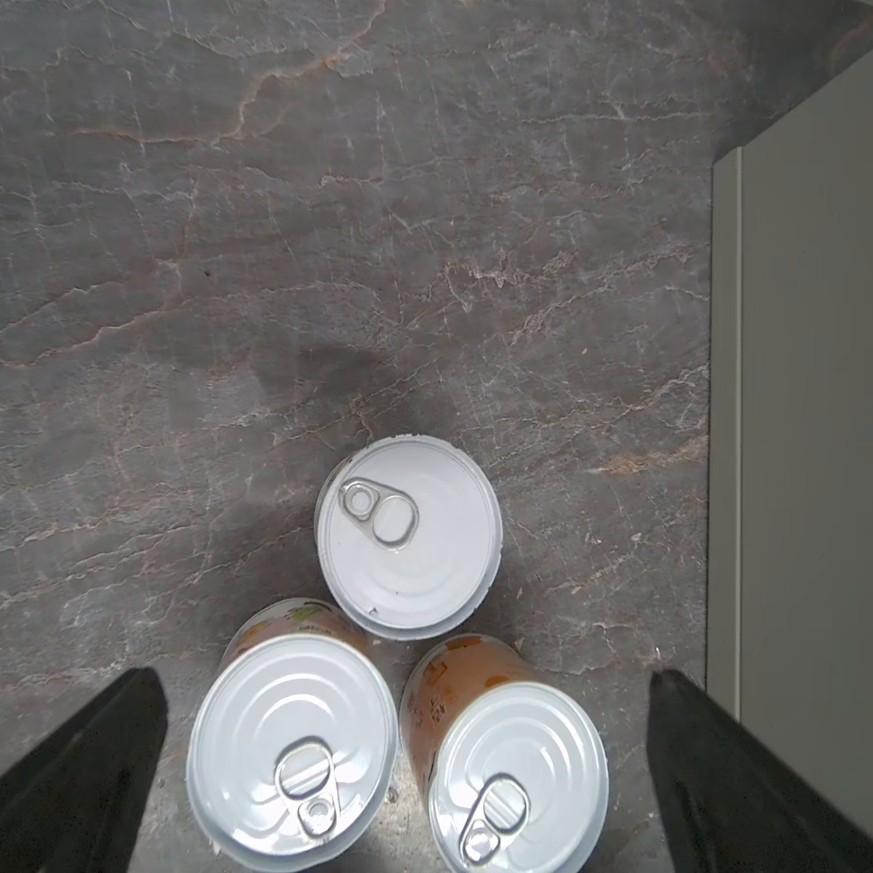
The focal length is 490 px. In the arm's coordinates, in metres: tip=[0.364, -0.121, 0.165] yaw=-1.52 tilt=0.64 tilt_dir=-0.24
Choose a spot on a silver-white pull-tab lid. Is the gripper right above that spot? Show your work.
Silver-white pull-tab lid: pixel (305, 771)
Going straight down, the gripper lands at: (341, 599)
Offset right in the picture ≈ -0.013 m
Offset up in the picture ≈ -0.056 m
Picture right, in the arm's axes = (cos(yaw), sin(yaw)) = (cos(-1.52), sin(-1.52)) = (0.051, -0.999)
Picture up, in the arm's axes = (-sin(yaw), cos(yaw)) = (0.999, 0.051)
Move = offset right * picture right + offset up * picture up = -0.013 * (0.051, -0.999) + (-0.056) * (0.999, 0.051) = (-0.057, 0.010) m
Goal = tip + move = (0.364, -0.121) + (-0.057, 0.010) = (0.307, -0.111) m
Length of the move = sqrt((-0.057)^2 + 0.010^2) = 0.058 m
Lined up (within 0.02 m)? 0.058 >= 0.02, so no
